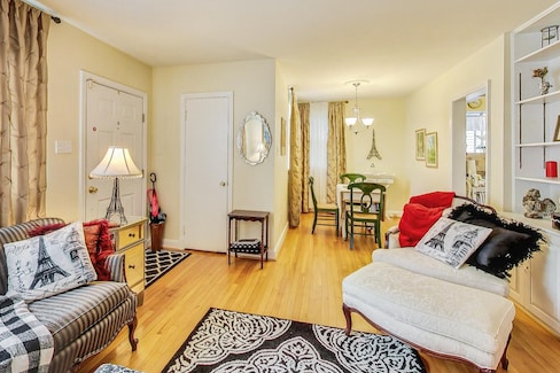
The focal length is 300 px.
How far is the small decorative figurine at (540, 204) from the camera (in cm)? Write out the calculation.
Opposite edges: (522, 204), (555, 205)
True size ≈ 28.7 cm
Size in pixels = √((555 - 522)² + (205 - 204)²) = 33 px
Depth = focal length · true size / size in pixels = 300 · 28.7 / 33 = 260.9 cm
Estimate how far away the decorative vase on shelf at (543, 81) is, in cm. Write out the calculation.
Opposite edges: (538, 67), (545, 94)
True size ≈ 24.4 cm
Size in pixels = √((545 - 538)² + (94 - 67)²) = 28 px
Depth = focal length · true size / size in pixels = 300 · 24.4 / 28 = 261.4 cm
